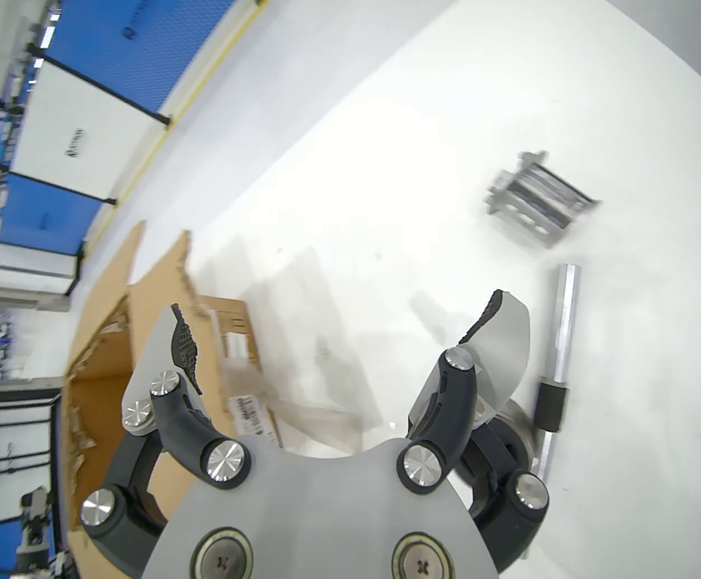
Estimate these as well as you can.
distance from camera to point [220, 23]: 183.6 cm.
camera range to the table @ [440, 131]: 28.1 cm.
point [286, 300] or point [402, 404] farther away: Point [286, 300].
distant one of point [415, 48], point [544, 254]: Point [415, 48].
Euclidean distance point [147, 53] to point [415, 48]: 276.6 cm.
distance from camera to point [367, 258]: 31.3 cm.
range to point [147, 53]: 184.9 cm.
